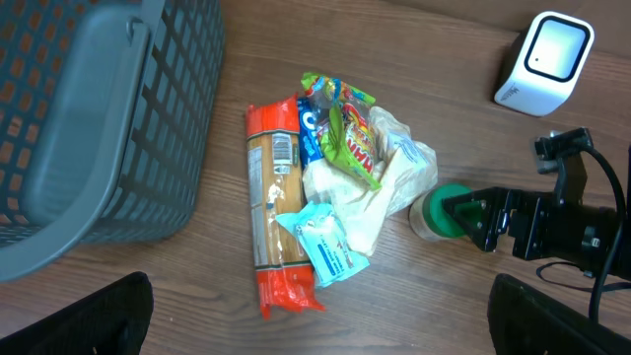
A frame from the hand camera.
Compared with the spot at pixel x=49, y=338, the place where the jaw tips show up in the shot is higher.
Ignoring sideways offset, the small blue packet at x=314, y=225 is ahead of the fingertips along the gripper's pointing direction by 25.8 cm.
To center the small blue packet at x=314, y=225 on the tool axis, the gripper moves 0.3 cm to the left and 15.3 cm down.
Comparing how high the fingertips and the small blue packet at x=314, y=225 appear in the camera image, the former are lower.
